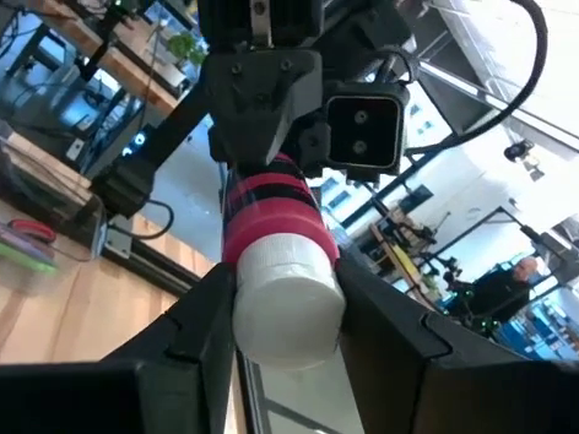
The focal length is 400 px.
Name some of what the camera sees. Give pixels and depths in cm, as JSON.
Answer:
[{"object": "white cap", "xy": [288, 299], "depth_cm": 8.9}]

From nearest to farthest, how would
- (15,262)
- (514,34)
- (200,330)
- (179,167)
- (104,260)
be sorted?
(200,330) < (15,262) < (104,260) < (179,167) < (514,34)

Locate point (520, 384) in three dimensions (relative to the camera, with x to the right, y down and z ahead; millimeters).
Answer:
(25, 18, 45)

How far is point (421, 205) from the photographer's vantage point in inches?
180.75

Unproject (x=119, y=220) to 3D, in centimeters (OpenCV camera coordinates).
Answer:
(-32.3, 0.6, 73.2)

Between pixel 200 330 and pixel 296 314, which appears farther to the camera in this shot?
pixel 296 314

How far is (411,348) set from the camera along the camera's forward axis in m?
0.067

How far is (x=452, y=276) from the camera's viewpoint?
4112mm

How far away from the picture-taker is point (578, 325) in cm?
406.0

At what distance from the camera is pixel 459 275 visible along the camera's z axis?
4188mm

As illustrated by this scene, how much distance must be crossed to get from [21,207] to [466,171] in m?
4.658

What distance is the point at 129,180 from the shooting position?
601 millimetres

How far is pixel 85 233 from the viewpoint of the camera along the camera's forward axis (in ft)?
2.051

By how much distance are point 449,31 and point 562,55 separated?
1654mm

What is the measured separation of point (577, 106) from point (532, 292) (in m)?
1.736

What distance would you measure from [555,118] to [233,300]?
486.9cm

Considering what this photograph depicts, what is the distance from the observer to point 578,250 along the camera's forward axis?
13.235 feet

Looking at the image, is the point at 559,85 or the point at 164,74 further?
the point at 559,85
